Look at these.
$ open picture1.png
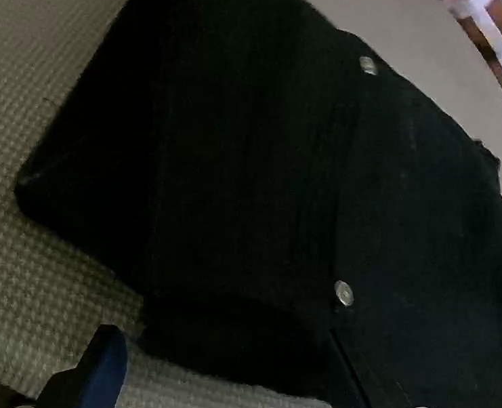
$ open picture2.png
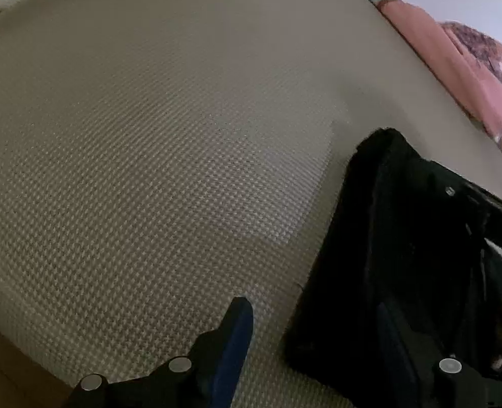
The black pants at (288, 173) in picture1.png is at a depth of 5.9 inches.
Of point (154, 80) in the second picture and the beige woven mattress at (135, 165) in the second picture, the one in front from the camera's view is the beige woven mattress at (135, 165) in the second picture.
